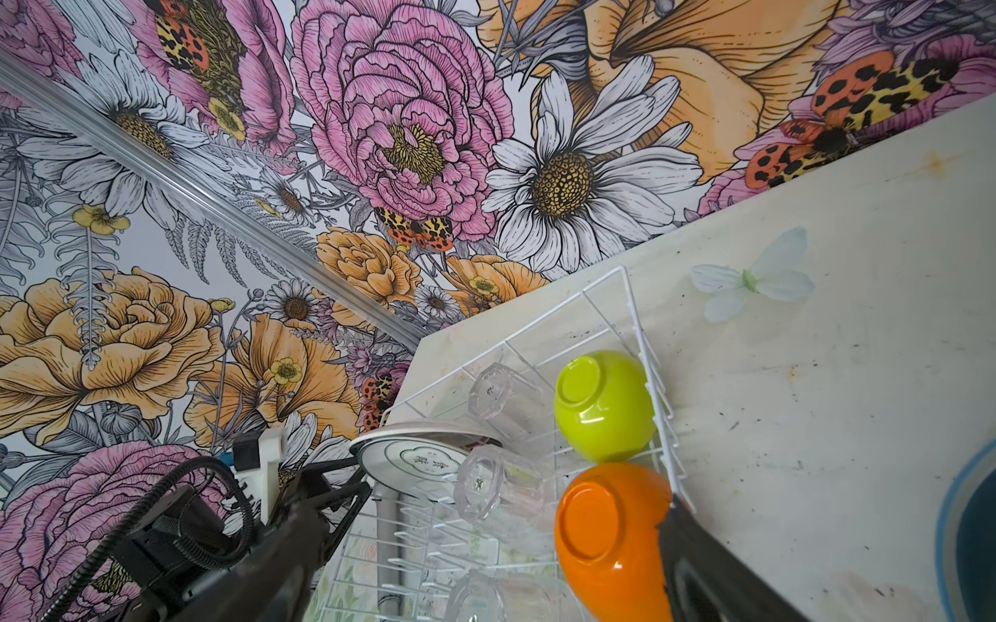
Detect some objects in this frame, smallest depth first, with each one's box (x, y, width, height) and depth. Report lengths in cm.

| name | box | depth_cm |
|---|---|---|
| orange bowl | [555, 463, 117, 159] | 25.6 |
| clear glass cup | [454, 445, 103, 112] | 30.6 |
| lime green bowl | [555, 350, 102, 113] | 31.5 |
| white wire dish rack | [308, 267, 386, 355] | 51.4 |

